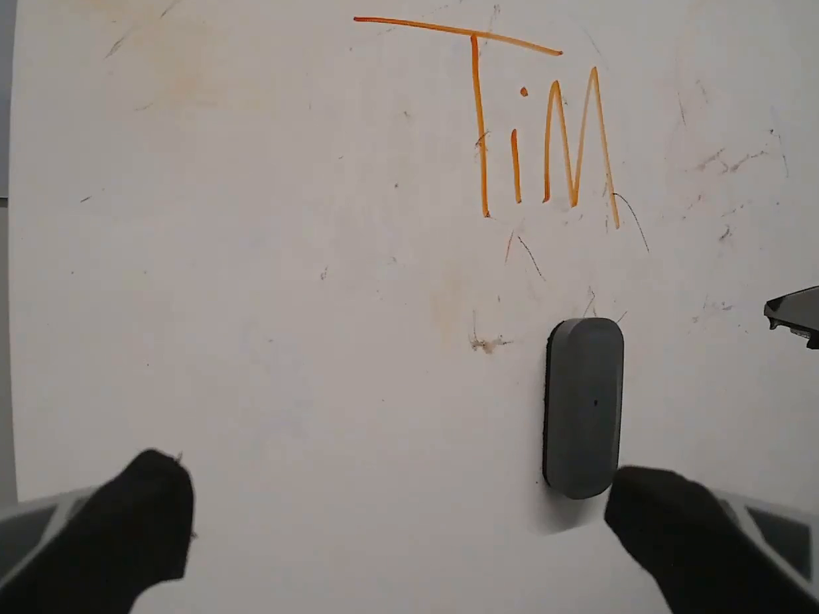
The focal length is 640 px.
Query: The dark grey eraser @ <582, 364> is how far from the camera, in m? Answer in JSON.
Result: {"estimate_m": 0.431}
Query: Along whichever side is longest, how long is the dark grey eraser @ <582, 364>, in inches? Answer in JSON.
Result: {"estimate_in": 4.9}
